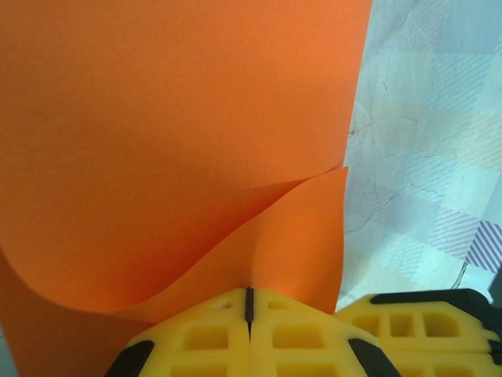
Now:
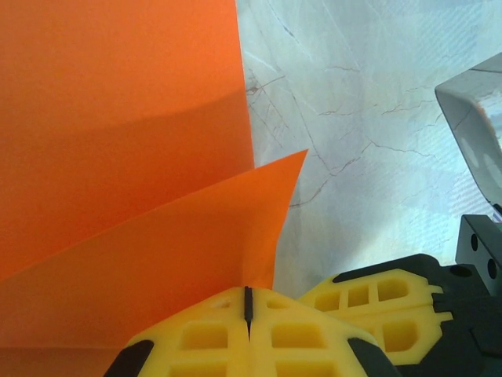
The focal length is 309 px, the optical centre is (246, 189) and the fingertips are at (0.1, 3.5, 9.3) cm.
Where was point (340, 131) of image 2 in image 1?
[393, 171]
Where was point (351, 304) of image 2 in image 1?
[394, 333]
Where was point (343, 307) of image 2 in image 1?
[386, 335]
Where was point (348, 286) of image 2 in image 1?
[389, 310]
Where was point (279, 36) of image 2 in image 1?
[378, 89]
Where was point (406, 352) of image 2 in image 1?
out of view
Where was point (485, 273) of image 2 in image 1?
out of view
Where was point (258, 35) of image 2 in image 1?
[366, 88]
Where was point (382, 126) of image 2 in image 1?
[419, 168]
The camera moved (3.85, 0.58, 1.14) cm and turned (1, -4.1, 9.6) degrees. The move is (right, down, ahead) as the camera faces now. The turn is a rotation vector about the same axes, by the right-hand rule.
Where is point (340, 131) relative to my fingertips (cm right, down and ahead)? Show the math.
In image 1: (393, 171)
Lens distortion: small
Corrected for the turn = (393, 171) rotated by (-1, 4.1, -9.6) degrees = (416, 149)
Shift in x = 416 − 340 = 76 px
Pixels from centre = 416 − 246 = 170 px
Depth = (focal length × move right − pixels from centre × move ahead) / shift = (309 × 3.85 − 170 × 1.14) / 76 = (1189.65 − 193.8) / 76 = 995.85 / 76 = 13.1 cm
Right of the camera = (x − centre x) × depth / focal length = (340 − 246) × 13.1 / 309 = 4.0 cm
Down from the camera = (y − centre y) × depth / focal length = (131 − 189) × 13.1 / 309 = -2.5 cm
From the fingertips = (right, down, depth) − fingertips = (4.0, -2.5, 13.1) − (0.1, 3.5, 9.3) = (3.9, -6.0, 3.8) cm
Is that point where the fingertips would close? no
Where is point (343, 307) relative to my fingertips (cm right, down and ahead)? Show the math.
In image 1: (386, 335)
Lens distortion: small
Corrected for the turn = (386, 335) rotated by (-1, 4.1, -9.6) degrees = (439, 319)
Shift in x = 439 − 343 = 96 px
Pixels from centre = 439 − 246 = 193 px
Depth = (focal length × move right − pixels from centre × move ahead) / shift = (309 × 3.85 − 193 × 1.14) / 96 = (1189.65 − 220.02) / 96 = 969.63 / 96 = 10.1 cm
Right of the camera = (x − centre x) × depth / focal length = (343 − 246) × 10.1 / 309 = 3.2 cm
Down from the camera = (y − centre y) × depth / focal length = (307 − 189) × 10.1 / 309 = 3.9 cm
From the fingertips = (right, down, depth) − fingertips = (3.2, 3.9, 10.1) − (0.1, 3.5, 9.3) = (3.1, 0.4, 0.8) cm
Is that point where the fingertips would close? maybe
